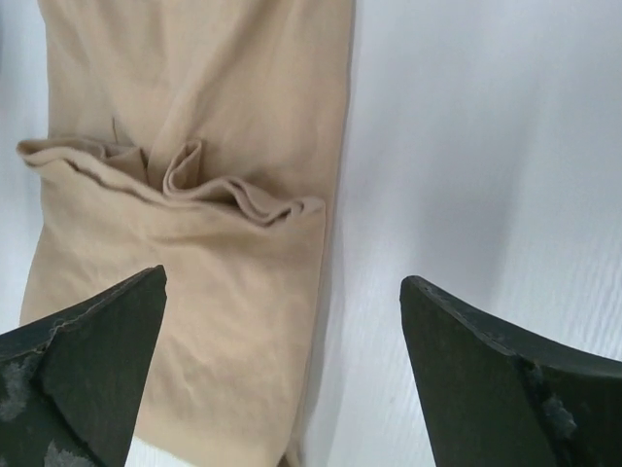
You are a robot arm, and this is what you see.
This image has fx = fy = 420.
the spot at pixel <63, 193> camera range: 0.312m.
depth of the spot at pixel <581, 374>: 0.063m.
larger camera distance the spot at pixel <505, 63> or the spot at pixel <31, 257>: The spot at pixel <31, 257>.
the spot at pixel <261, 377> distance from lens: 0.235m.
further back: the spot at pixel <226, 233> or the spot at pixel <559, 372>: The spot at pixel <226, 233>.
